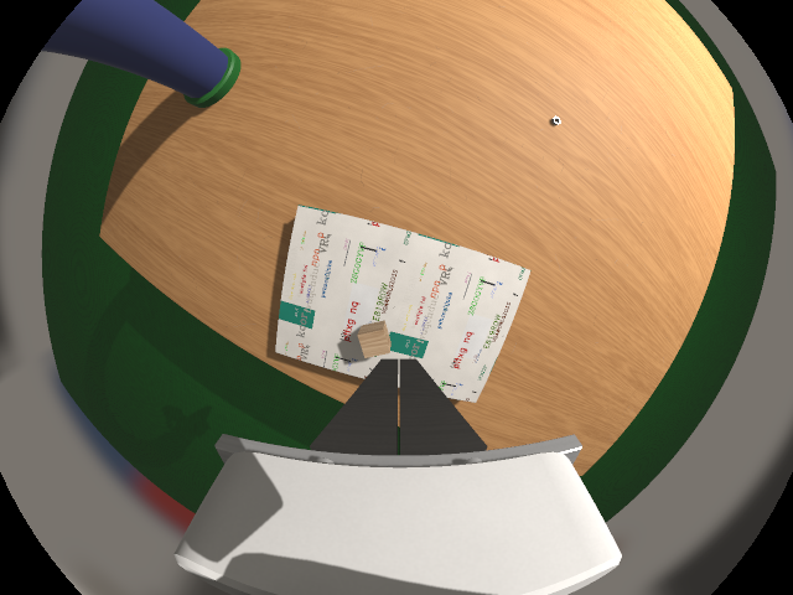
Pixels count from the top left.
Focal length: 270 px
Question: What left-right and up-down translation of the end effector aligns it with the spot at (371, 42), leaving depth alone? Roughly is fine. Reply in plain English.
Answer: The offset is 1 in left and 11 in up.

Question: Is my end effector aligned on the block inside 0.8 in? Reply YES or NO.
Answer: NO

Question: I want to know the distance between the gripper fingertips and the book. Roughly is fine. Reply in plain English.
Answer: 6 in from the fingertips.

Question: sideways and vertical correction to aim the gripper at the spot at (490, 383)? Roughly is fine. Reply in plain English.
Answer: Correction is 5 in right and 5 in down.

